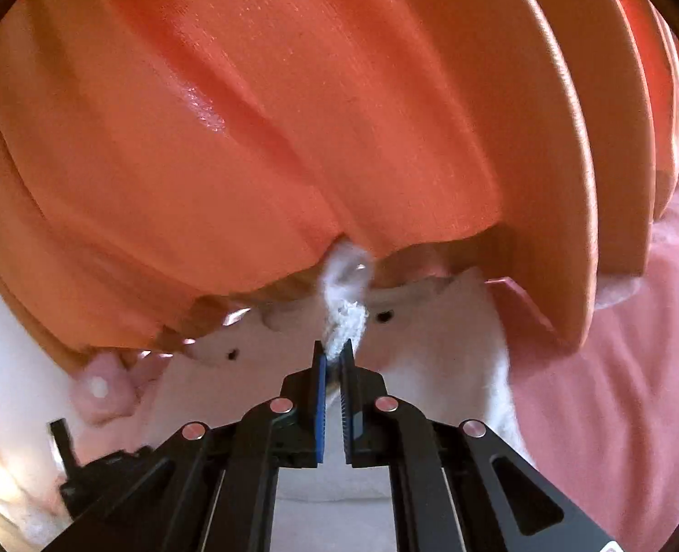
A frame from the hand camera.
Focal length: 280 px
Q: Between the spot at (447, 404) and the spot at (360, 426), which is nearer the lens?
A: The spot at (360, 426).
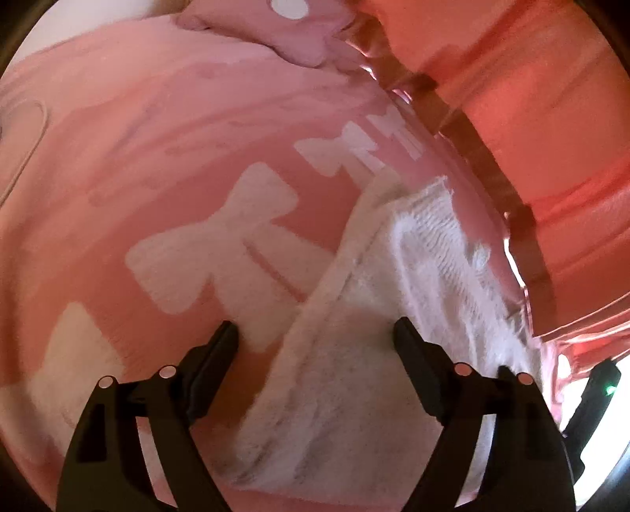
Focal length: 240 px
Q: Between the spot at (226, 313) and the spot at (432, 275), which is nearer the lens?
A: The spot at (226, 313).
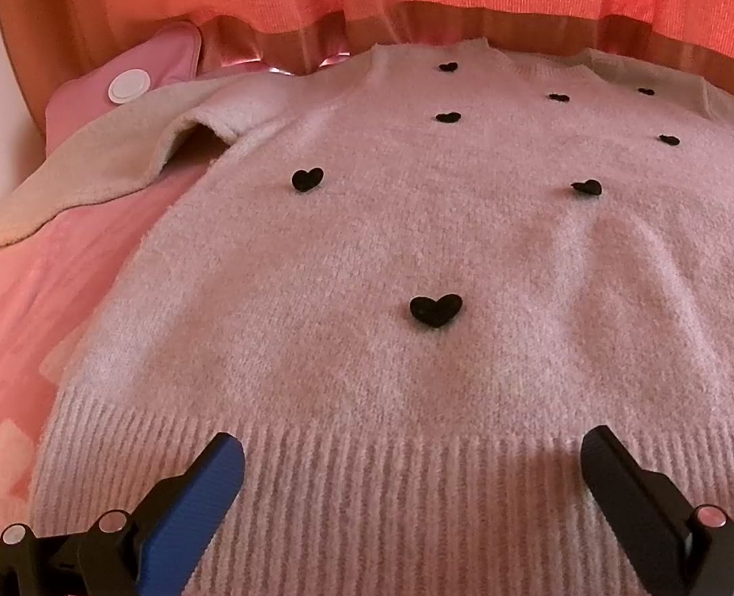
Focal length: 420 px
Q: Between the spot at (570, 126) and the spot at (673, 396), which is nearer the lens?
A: The spot at (673, 396).
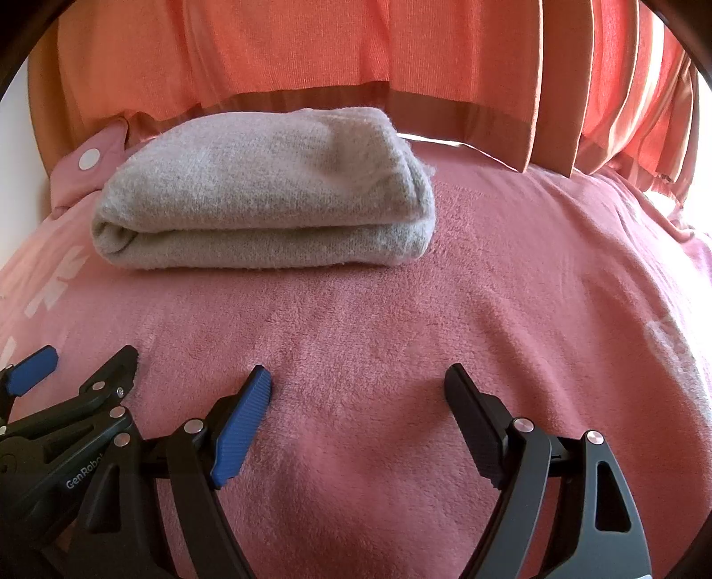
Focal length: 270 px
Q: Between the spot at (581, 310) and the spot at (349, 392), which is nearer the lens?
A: The spot at (349, 392).
